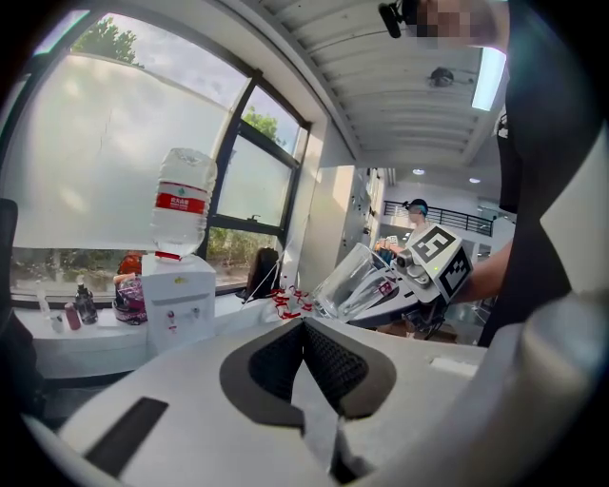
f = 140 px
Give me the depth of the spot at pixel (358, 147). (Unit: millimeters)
2352 mm
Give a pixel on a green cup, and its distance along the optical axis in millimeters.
I don't see the green cup anywhere in the frame.
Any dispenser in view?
Yes
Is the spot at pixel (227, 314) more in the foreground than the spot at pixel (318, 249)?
Yes
